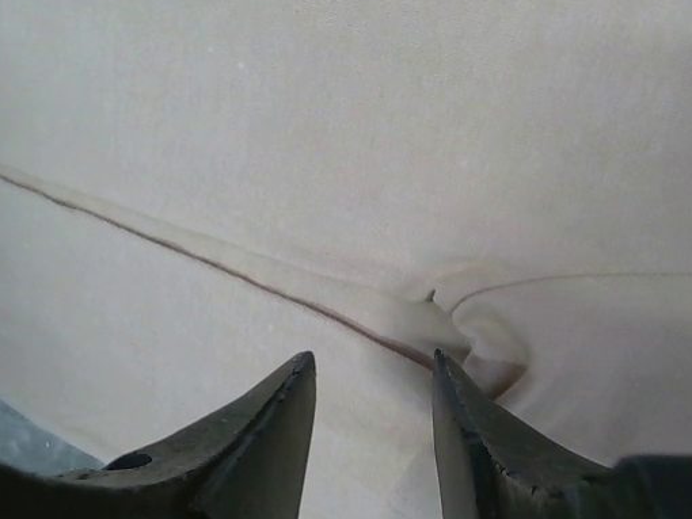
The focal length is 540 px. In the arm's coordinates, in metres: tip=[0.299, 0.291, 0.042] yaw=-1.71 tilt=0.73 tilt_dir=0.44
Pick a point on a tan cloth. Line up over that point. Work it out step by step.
Tan cloth: at (544, 178)
Spot straight below the gripper: (414, 335)
Offset right in the image ≈ 0.037 m
Offset up in the image ≈ 0.051 m
Image right, in the arm's axes = (cos(yaw), sin(yaw)) = (cos(-1.71), sin(-1.71)) = (-0.139, -0.990)
Image up, in the arm's axes = (-sin(yaw), cos(yaw)) = (0.990, -0.139)
Move = offset right · image right + offset up · image up = 0.037 · (-0.139, -0.990) + 0.051 · (0.990, -0.139) = (0.045, -0.044) m
Goal = tip + move = (0.299, 0.291) + (0.045, -0.044) = (0.344, 0.247) m
Distance to move = √(0.045² + (-0.044)²) = 0.063 m
Lined up before the move (within 0.02 m)? 0.063 ≥ 0.02, so no
